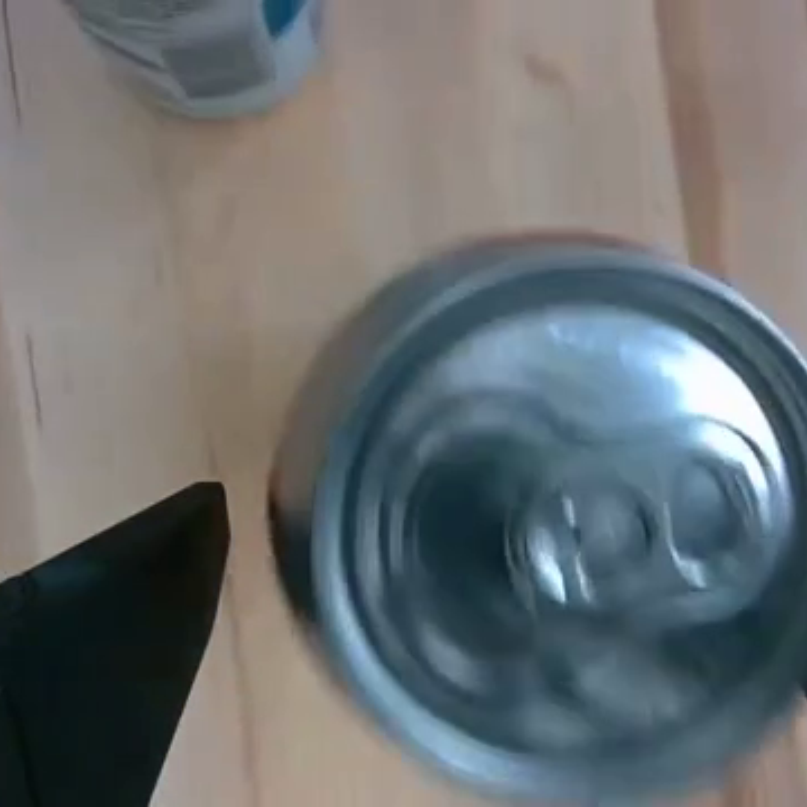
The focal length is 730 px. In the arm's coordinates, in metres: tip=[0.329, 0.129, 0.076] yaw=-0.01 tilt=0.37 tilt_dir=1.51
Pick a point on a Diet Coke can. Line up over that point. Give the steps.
Diet Coke can: pixel (568, 521)
Where the gripper would land: (503, 518)
Offset right in the image ≈ 0.001 m
Offset up in the image ≈ 0.006 m
Image right, in the arm's axes = (cos(yaw), sin(yaw)) = (cos(-0.01), sin(-0.01)) = (1.000, -0.010)
Image up, in the arm's axes = (-sin(yaw), cos(yaw)) = (0.010, 1.000)
Move = offset right * image right + offset up * image up = 0.001 * (1.000, -0.010) + 0.006 * (0.010, 1.000) = (0.001, 0.006) m
New position = tip + move = (0.329, 0.129) + (0.001, 0.006) = (0.330, 0.135) m
Length of the move = sqrt(0.001^2 + 0.006^2) = 0.006 m
Lined up before moving (within 0.02 m)? 0.006 < 0.02, so yes
